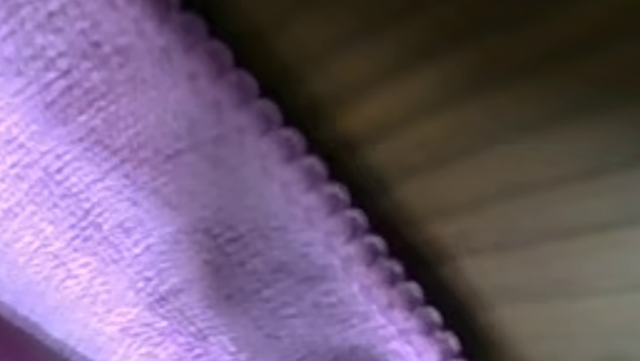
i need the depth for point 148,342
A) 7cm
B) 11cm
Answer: B)
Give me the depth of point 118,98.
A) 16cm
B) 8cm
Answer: B)
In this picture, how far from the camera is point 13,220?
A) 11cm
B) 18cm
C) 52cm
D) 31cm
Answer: A)
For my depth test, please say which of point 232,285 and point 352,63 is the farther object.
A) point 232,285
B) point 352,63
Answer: A)
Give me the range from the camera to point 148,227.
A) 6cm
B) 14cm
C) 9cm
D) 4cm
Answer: C)
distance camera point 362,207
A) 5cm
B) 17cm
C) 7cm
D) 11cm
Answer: C)
